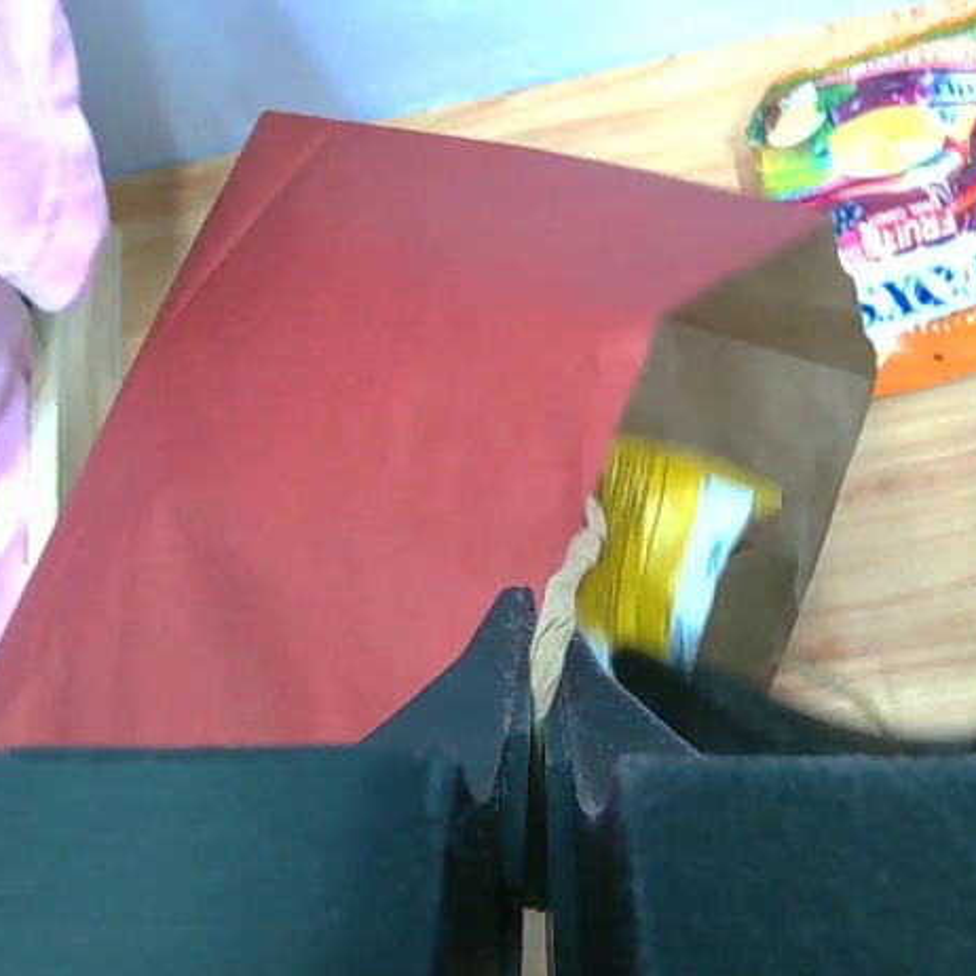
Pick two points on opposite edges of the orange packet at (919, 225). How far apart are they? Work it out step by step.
Real size ≈ 16.6 cm
Edge pixels: (859, 53), (971, 372)
Apparent size = √((971 - 859)² + (372 - 53)²) = 338 px
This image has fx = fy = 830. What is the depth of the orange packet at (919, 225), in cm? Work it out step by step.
Distance = focal length · real size / apparent size = 830 · 16.6 / 338 = 40.8 cm
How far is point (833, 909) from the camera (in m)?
0.031
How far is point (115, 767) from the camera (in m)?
0.034
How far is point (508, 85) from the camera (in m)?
0.468
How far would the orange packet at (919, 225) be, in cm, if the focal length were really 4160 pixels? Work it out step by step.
Distance = focal length · real size / apparent size = 4160 · 16.6 / 338 = 204.3 cm
